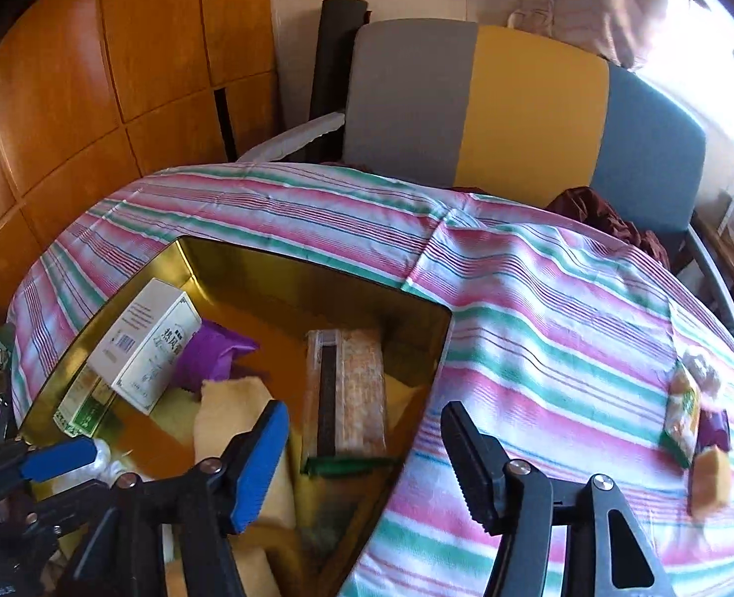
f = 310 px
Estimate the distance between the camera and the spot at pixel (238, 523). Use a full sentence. Judging by eye, the spot at pixel (238, 523) is 55 mm from the camera.
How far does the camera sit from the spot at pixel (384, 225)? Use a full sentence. The estimated depth of the spot at pixel (384, 225) from the camera is 344 mm.
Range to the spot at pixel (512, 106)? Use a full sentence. From where the picture was taken, the spot at pixel (512, 106) is about 621 mm away.
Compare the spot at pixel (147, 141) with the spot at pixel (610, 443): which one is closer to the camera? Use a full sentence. Comparing the spot at pixel (147, 141) with the spot at pixel (610, 443), the nearer to the camera is the spot at pixel (610, 443).
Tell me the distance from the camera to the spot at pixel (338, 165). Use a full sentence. The scene depth at the spot at pixel (338, 165) is 909 mm.
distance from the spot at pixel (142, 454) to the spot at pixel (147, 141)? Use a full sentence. The segment joining the spot at pixel (142, 454) and the spot at pixel (147, 141) has a length of 982 mm.
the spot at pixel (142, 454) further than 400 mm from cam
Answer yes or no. No
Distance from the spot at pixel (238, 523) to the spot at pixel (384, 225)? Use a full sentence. distance from the spot at pixel (384, 225) to the spot at pixel (238, 523) is roughly 324 mm
